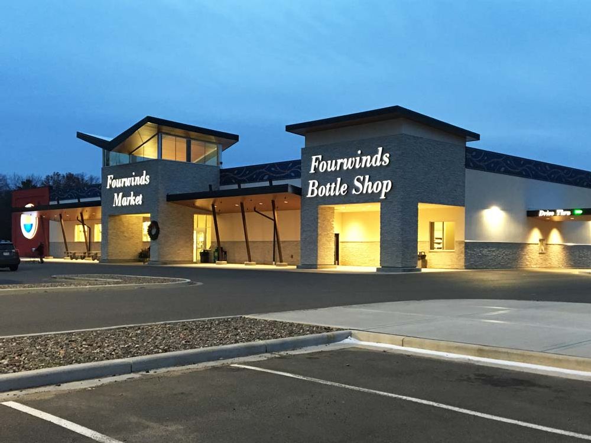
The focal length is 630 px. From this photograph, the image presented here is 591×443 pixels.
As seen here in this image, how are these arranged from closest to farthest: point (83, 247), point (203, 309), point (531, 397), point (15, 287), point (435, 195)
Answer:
point (531, 397) → point (203, 309) → point (15, 287) → point (435, 195) → point (83, 247)

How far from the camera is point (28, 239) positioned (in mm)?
64250

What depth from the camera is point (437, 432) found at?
5.43 meters

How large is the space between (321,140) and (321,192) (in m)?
3.12

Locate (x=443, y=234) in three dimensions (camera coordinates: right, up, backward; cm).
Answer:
(882, -79, -3734)

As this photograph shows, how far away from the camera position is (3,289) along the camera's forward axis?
60.4 feet

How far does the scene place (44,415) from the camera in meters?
5.91

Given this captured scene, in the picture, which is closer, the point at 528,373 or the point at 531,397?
the point at 531,397

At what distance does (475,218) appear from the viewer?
36.7 metres

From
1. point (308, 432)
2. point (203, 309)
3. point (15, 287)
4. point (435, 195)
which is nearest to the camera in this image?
point (308, 432)

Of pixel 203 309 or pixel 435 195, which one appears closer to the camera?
pixel 203 309

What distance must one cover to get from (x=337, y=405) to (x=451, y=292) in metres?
14.5

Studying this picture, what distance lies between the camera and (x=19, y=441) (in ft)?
16.8

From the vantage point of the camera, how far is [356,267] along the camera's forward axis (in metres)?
39.5

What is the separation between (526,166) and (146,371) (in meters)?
37.5

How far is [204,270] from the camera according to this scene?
3425cm

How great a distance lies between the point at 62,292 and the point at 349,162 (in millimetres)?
19589

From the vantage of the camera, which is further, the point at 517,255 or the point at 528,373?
the point at 517,255

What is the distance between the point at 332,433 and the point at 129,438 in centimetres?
172

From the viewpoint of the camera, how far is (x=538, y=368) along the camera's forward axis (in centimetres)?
832

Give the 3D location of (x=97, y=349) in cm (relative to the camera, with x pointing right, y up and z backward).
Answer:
(-277, -180, -879)

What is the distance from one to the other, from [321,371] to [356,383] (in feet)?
2.53

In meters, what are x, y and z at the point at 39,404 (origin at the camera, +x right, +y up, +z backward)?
(-2.59, -1.85, -6.33)
